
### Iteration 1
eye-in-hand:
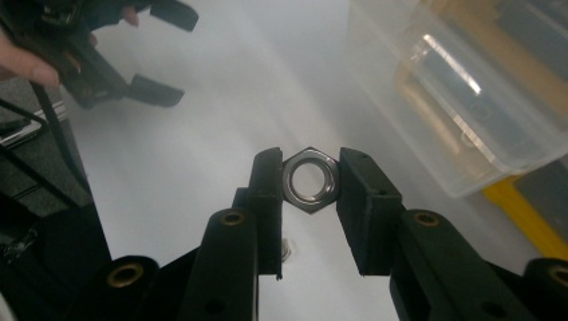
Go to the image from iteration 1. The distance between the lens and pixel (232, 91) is 0.34 m.

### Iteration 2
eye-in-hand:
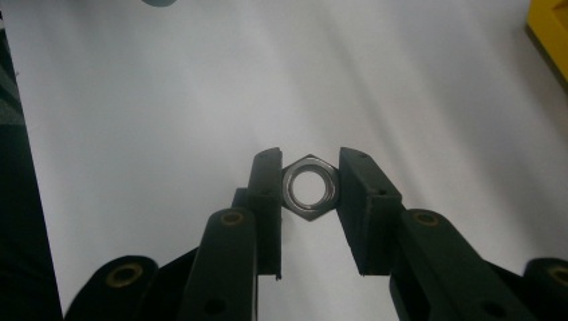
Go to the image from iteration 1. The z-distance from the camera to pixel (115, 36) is 0.37 m.
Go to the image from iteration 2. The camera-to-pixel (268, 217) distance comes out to 0.08 m.
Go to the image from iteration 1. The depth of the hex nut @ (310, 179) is 0.29 m.
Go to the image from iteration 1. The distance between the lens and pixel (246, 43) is 0.36 m.
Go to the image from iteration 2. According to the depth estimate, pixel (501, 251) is 0.17 m from the camera.
